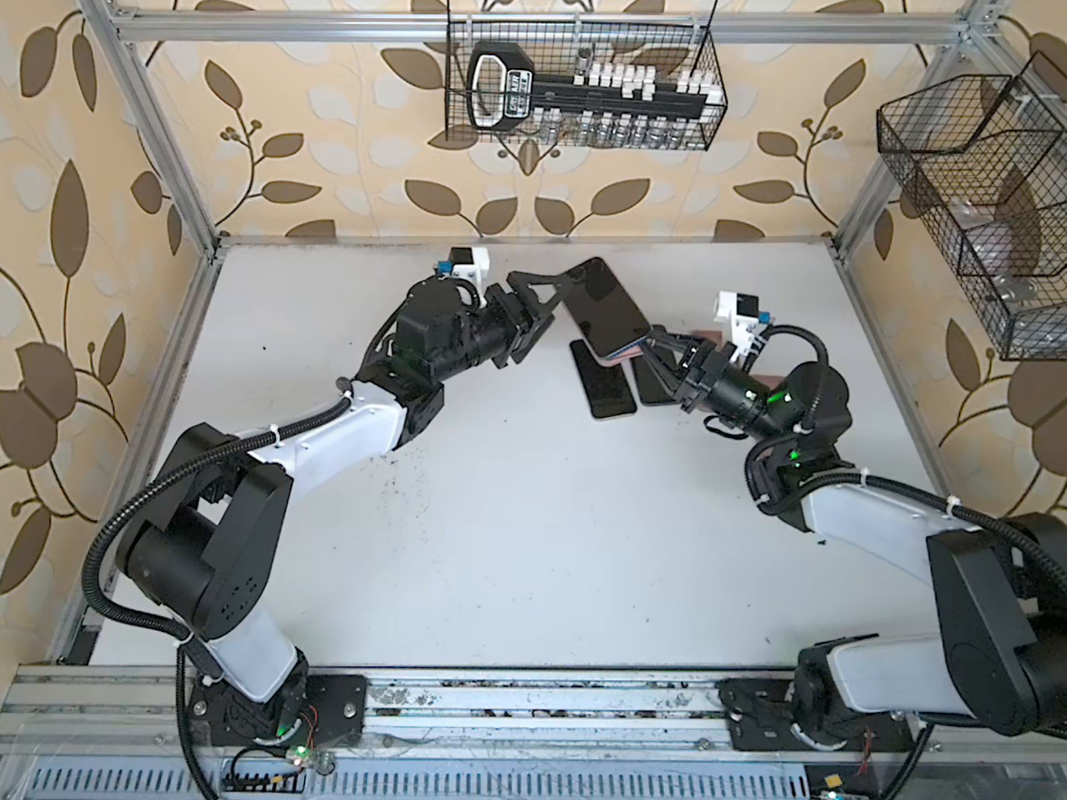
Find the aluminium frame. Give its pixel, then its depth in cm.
(581, 731), 74.4 cm
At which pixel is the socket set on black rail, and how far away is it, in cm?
(603, 98), 83.8 cm
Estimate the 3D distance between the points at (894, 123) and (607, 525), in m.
0.644
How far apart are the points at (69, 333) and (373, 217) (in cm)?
53.4
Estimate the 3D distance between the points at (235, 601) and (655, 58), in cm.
85.2
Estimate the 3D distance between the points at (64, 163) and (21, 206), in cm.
10.5
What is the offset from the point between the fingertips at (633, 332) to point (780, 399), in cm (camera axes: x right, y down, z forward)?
11.3, 6.0, -13.2
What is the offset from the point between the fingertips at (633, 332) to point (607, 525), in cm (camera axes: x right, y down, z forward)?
-0.9, 26.2, 11.6
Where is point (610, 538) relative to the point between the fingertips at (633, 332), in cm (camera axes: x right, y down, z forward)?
-0.7, 27.5, 10.3
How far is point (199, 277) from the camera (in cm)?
124.6
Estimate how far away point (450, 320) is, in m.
0.669
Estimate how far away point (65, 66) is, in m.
0.871
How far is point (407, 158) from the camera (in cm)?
112.3
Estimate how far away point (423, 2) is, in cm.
91.7
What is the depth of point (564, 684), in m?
0.781
